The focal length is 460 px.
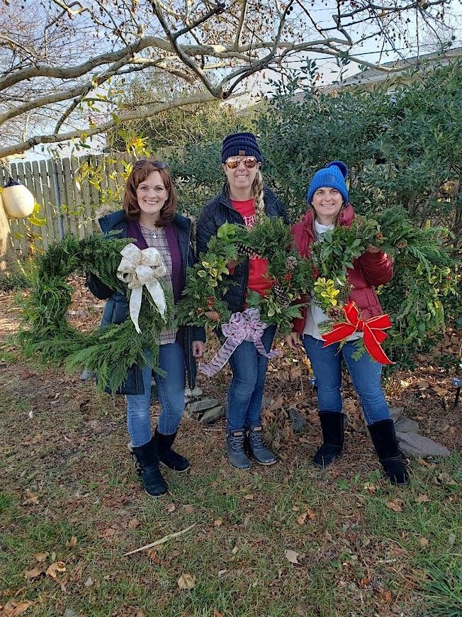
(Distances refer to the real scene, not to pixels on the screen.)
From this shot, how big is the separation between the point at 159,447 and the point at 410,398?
2.33m

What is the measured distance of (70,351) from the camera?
2682mm

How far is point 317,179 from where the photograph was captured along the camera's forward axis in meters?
2.79

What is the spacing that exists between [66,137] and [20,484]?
7.51 m

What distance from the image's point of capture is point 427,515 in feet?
9.20

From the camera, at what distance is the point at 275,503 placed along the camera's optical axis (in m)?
3.00

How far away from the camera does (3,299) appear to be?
877 centimetres

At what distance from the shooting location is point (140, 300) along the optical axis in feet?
8.70

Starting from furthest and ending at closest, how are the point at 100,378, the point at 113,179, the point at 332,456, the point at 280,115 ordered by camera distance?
1. the point at 113,179
2. the point at 280,115
3. the point at 332,456
4. the point at 100,378

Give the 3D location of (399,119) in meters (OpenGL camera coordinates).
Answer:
(1.30, 1.46, -3.54)

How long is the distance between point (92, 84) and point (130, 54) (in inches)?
42.2

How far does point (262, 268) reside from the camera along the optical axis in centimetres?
302

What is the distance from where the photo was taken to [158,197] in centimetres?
277

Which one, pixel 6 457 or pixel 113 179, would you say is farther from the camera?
pixel 113 179

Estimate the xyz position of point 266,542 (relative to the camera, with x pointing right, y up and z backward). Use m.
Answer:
(0.21, -1.38, -2.70)

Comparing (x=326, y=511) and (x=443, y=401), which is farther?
(x=443, y=401)

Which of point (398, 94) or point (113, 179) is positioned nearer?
point (398, 94)

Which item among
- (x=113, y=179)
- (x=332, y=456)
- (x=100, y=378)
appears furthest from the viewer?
(x=113, y=179)

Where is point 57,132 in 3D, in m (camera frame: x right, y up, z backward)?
(-3.45, 3.51, -9.15)

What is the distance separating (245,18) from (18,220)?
626cm

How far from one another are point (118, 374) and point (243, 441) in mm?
1229

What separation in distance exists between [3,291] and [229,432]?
7.67 metres

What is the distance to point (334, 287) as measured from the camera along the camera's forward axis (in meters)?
2.73
